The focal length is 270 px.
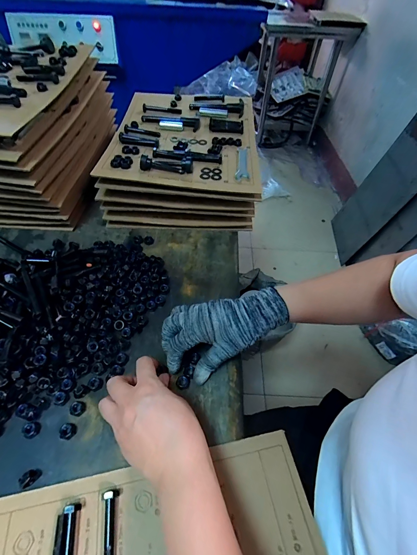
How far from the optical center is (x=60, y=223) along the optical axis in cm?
51.8

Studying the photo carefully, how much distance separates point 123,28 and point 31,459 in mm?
1629

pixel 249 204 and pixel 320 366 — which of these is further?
pixel 320 366

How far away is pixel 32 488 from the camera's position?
283 millimetres

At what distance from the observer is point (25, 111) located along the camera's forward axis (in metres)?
0.42

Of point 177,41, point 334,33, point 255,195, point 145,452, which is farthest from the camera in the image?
point 334,33

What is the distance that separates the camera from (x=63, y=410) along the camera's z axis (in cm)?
33.3

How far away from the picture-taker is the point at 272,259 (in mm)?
1535

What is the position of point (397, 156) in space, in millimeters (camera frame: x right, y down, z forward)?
(921, -587, 1292)

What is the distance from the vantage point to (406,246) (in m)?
1.13

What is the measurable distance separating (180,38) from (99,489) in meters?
1.62

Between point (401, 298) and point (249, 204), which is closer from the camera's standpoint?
point (401, 298)

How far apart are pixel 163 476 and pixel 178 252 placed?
13.93 inches

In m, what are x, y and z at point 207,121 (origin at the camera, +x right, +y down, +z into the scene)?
(-0.002, -0.352, 0.599)

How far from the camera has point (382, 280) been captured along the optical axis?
0.36 metres

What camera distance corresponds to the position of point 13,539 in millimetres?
257

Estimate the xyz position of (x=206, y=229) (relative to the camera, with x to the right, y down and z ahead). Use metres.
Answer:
(-0.003, -0.098, 0.548)

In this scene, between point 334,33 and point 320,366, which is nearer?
point 320,366

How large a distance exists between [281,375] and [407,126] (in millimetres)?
1352

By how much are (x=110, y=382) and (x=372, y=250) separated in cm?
135.8

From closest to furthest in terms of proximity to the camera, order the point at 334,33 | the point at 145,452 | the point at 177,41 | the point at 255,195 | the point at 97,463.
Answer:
the point at 145,452
the point at 97,463
the point at 255,195
the point at 177,41
the point at 334,33

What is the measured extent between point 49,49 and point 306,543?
0.89 metres

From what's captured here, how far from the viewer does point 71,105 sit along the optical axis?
1.680ft
